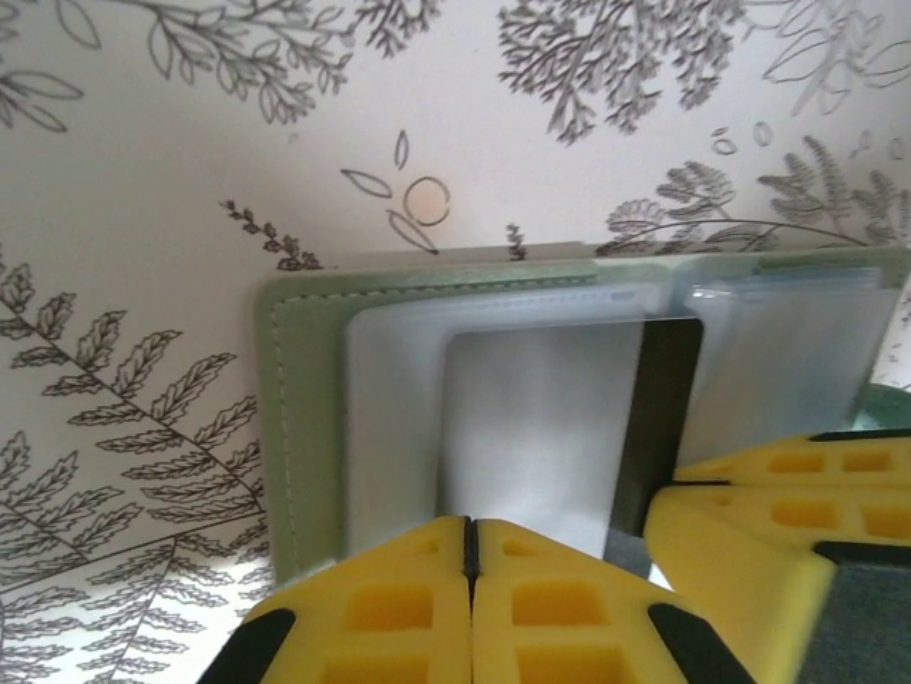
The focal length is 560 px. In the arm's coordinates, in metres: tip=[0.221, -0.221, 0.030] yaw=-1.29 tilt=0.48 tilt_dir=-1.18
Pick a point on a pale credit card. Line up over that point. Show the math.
Pale credit card: pixel (540, 429)
Going straight down, the gripper lands at: (440, 504)
Gap right in the picture ≈ 0.021 m
Gap up in the picture ≈ 0.011 m
Picture right, in the arm's axes = (cos(yaw), sin(yaw)) = (cos(-1.29), sin(-1.29)) = (0.277, -0.961)
Picture up, in the arm's axes = (-sin(yaw), cos(yaw)) = (0.961, 0.277)
Move = gap right * picture right + gap up * picture up = 0.021 * (0.277, -0.961) + 0.011 * (0.961, 0.277) = (0.016, -0.017) m
Target = tip + move = (0.221, -0.221) + (0.016, -0.017) = (0.237, -0.238) m
Distance to move = sqrt(0.016^2 + (-0.017)^2) = 0.023 m
Already lined up (within 0.02 m)? 0.023 >= 0.02, so no
